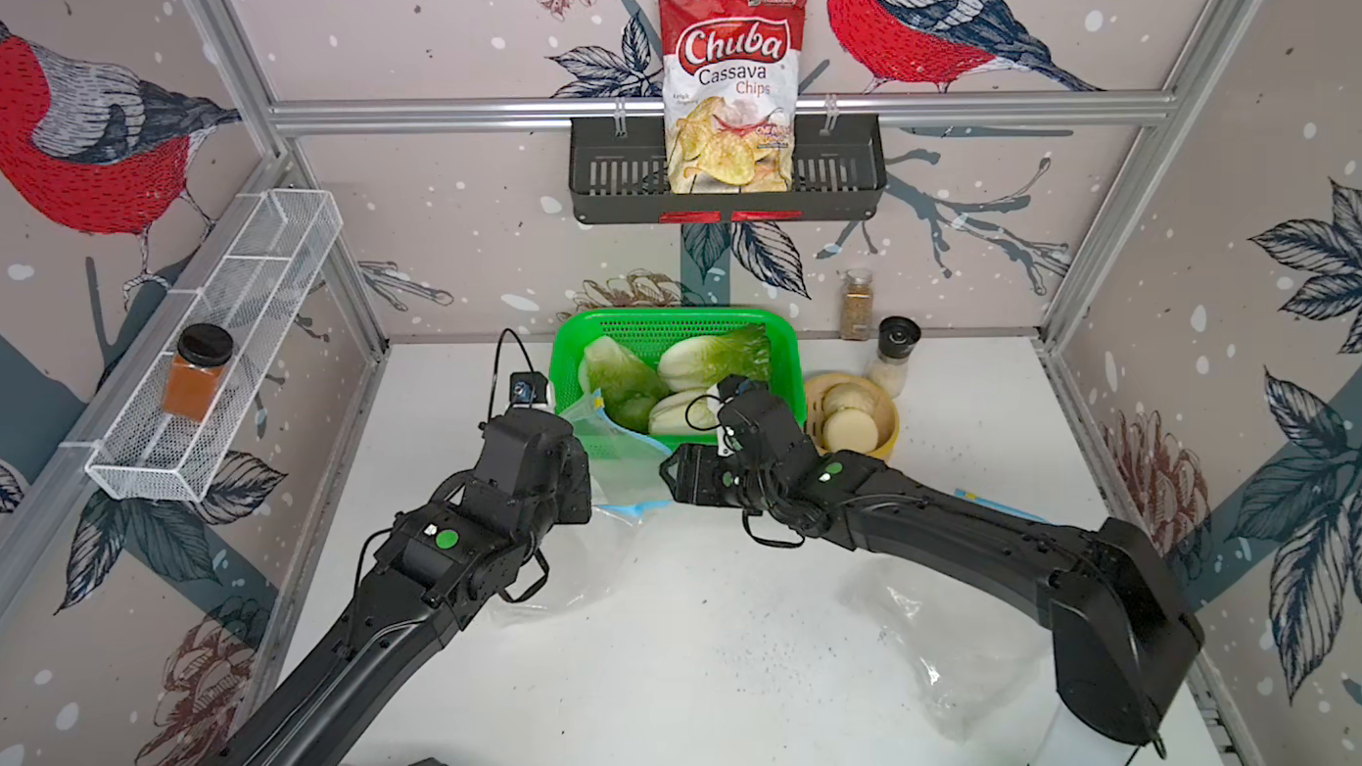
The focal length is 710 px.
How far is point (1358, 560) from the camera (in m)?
0.727
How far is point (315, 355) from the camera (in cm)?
112.9
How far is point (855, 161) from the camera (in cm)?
96.5
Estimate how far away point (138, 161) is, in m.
0.759
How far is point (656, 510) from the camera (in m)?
0.788
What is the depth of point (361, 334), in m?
1.230
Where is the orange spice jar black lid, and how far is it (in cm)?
(204, 350), 67.3 cm
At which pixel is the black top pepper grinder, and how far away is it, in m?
(898, 335), 1.079 m
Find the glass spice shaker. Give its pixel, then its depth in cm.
(857, 289), 120.4 cm
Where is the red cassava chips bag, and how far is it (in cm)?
(730, 49), 86.4 cm
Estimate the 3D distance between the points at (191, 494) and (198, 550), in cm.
23.6
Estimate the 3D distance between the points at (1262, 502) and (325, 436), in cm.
130.6
